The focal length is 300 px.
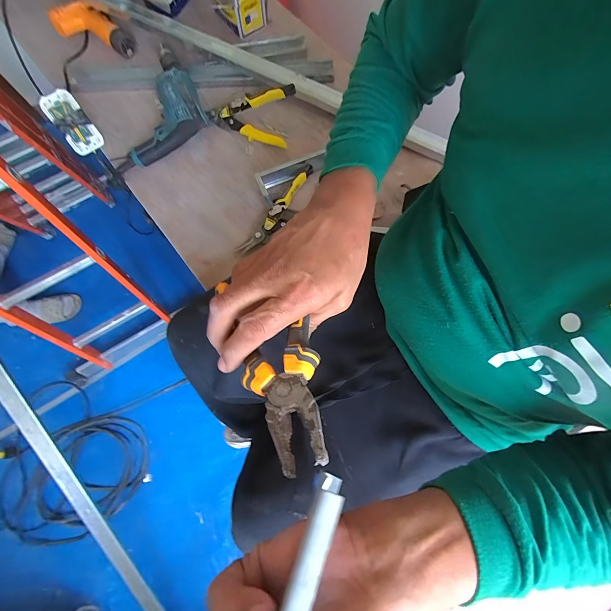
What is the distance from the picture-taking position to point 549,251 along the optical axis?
20.1 centimetres

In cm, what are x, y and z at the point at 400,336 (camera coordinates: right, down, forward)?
(11.2, 3.7, 36.0)

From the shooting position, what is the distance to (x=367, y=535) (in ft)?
0.604

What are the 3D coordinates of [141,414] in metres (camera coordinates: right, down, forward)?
(-0.633, 0.418, 1.173)

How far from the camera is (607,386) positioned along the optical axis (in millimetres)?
198

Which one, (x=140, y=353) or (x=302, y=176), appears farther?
(x=140, y=353)

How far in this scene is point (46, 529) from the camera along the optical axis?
1.044 meters

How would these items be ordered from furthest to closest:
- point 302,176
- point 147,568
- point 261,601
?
1. point 147,568
2. point 302,176
3. point 261,601

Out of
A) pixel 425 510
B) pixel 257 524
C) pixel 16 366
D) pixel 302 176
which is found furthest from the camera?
pixel 16 366

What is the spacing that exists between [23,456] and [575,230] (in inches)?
63.25

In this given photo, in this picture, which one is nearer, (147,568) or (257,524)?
(257,524)

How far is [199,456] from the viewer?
113.8 cm

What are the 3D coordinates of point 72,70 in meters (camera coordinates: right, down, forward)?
(-0.553, -0.559, 0.723)

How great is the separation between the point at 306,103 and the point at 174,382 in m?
1.048

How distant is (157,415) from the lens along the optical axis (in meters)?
1.169

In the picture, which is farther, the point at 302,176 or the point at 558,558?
the point at 302,176

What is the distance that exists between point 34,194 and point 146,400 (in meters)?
0.788

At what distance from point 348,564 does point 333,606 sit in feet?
0.065

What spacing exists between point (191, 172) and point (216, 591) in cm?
69.1

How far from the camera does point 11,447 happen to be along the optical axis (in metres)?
1.097

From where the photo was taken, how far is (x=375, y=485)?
1.256ft

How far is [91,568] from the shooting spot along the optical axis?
3.324 feet

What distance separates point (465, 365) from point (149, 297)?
3.518ft
